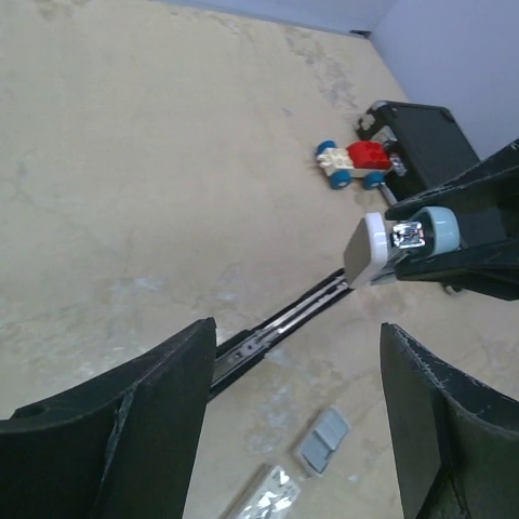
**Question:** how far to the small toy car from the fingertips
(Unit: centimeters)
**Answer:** Roughly 43.6 cm

